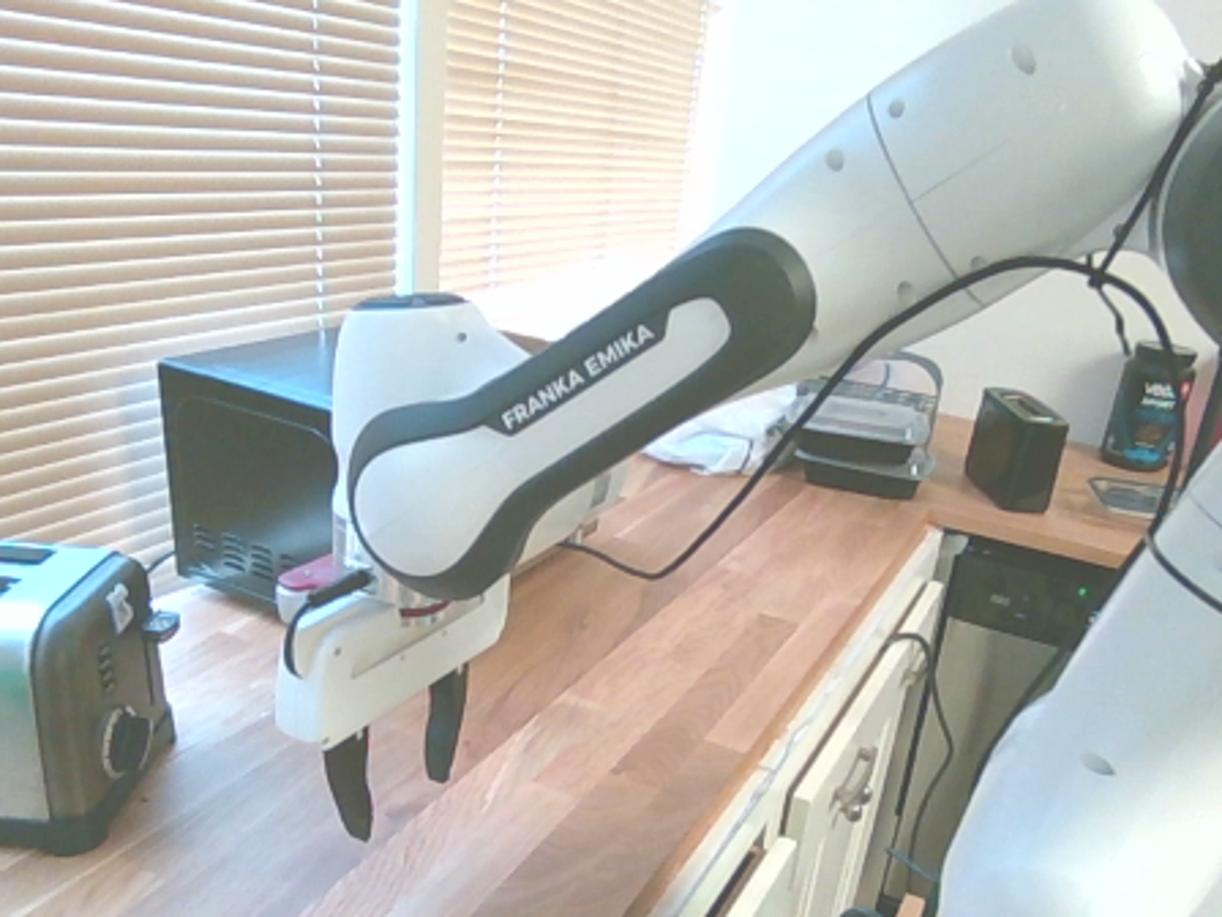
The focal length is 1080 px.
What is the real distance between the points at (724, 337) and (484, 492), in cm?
13.3
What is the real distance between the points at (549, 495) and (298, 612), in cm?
19.4
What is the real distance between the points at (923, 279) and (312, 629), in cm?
38.1
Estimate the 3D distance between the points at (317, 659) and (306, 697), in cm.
2.5
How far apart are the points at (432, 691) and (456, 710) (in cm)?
2.3
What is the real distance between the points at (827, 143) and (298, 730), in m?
0.43
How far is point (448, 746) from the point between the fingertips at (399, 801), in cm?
5.2
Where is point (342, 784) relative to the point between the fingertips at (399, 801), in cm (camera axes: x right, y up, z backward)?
-2.3, 2.1, 6.2
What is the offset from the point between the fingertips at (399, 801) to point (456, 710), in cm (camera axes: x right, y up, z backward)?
3.8, 6.3, -1.4
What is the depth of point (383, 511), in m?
0.52
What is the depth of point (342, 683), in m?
0.64
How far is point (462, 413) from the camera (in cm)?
50.3
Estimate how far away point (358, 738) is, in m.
0.68
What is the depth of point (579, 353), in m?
0.48
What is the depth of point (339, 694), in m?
0.64
